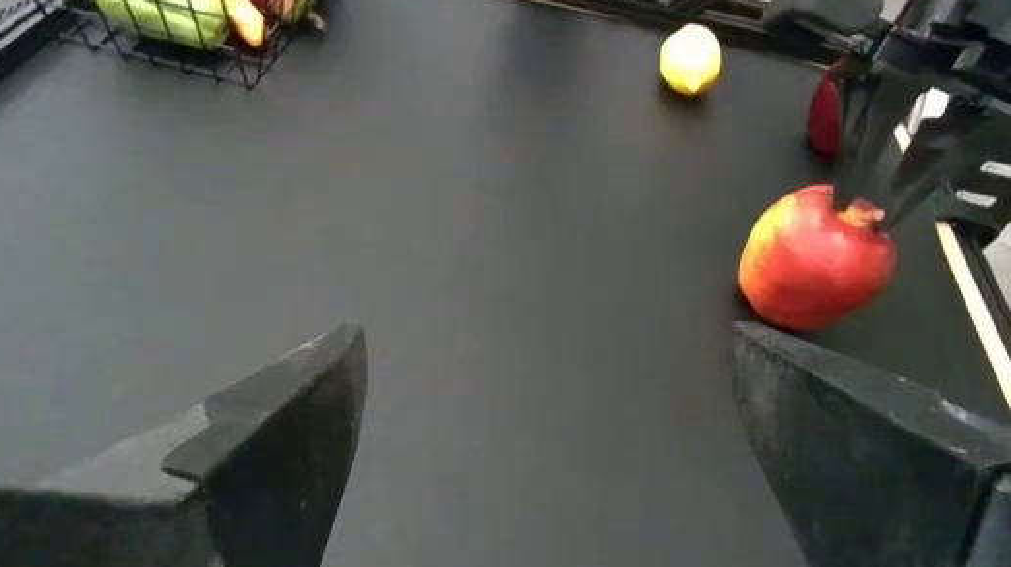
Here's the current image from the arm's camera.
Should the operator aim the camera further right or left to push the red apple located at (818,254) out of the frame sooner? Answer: left
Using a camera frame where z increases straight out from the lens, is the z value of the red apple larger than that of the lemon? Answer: no
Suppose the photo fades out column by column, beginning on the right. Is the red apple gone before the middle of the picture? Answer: yes
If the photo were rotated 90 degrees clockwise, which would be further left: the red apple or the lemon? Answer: the red apple
